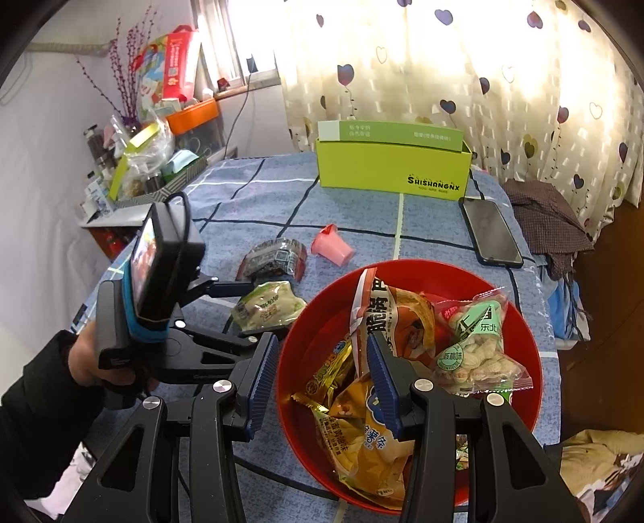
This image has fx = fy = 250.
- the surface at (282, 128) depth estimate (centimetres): 74.0
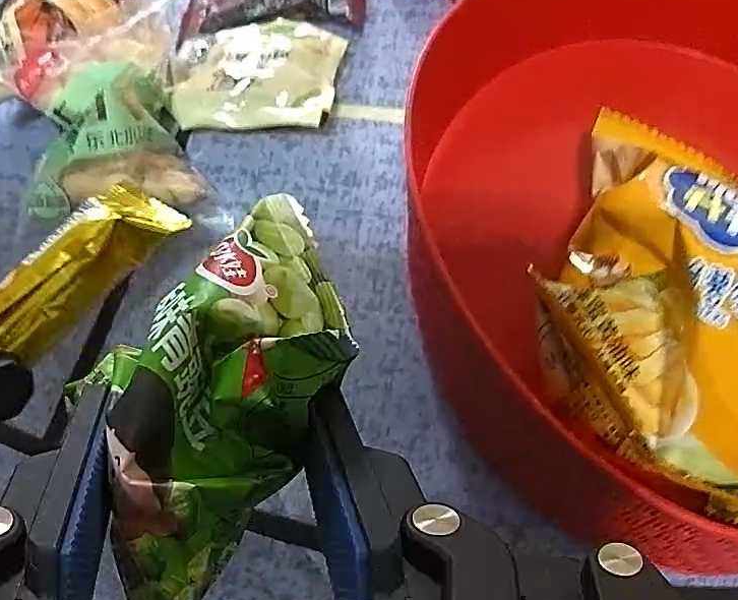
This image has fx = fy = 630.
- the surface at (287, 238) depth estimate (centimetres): 11.9
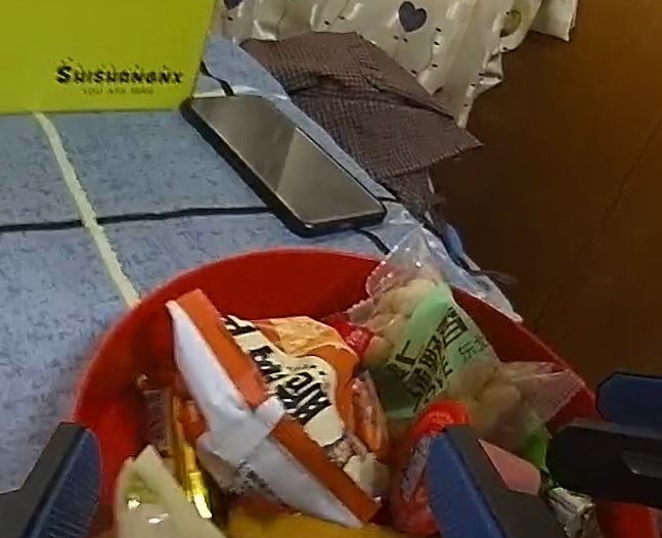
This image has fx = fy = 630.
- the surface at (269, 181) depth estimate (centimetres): 39.1
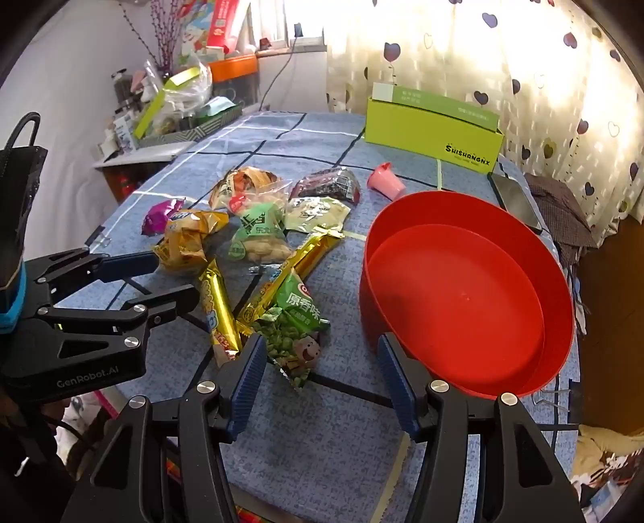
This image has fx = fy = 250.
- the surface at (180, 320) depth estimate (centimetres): 20.8
